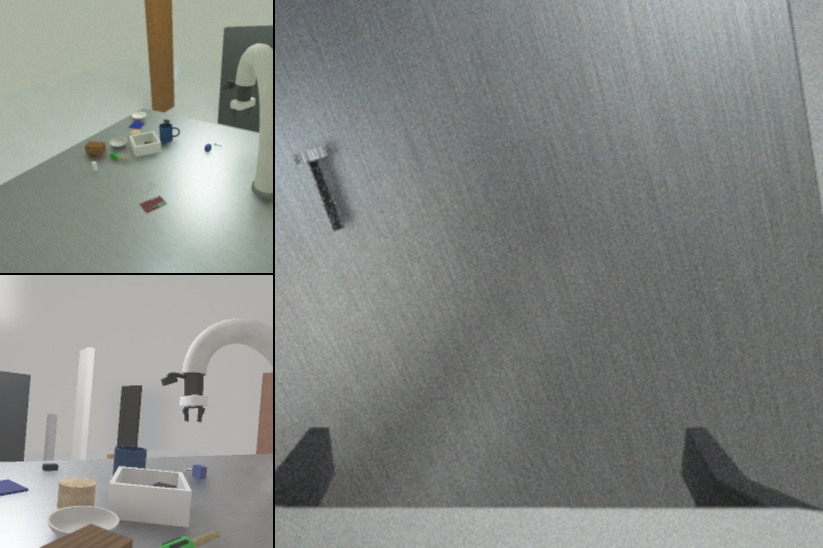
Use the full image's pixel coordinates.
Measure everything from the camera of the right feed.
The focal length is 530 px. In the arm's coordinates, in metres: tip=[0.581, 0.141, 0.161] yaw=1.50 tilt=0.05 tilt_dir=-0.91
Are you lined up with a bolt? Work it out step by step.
Bolt: pixel (320, 183)
Spot straight below the gripper: (517, 271)
Gap right in the image ≈ -0.089 m
Gap up in the image ≈ 0.044 m
Image right, in the arm's axes = (cos(yaw), sin(yaw)) = (cos(1.50), sin(1.50)) = (0.071, 0.997)
Image up, in the arm's axes = (-sin(yaw), cos(yaw)) = (-0.997, 0.071)
Move = gap right · image right + gap up · image up = -0.089 · (0.071, 0.997) + 0.044 · (-0.997, 0.071) = (-0.050, -0.086) m
Target = tip + move = (0.581, 0.141) + (-0.050, -0.086) = (0.531, 0.055) m
Distance to move = √((-0.050)² + (-0.086)²) = 0.099 m
Lined up (within 0.02 m)? 0.099 ≥ 0.02, so no
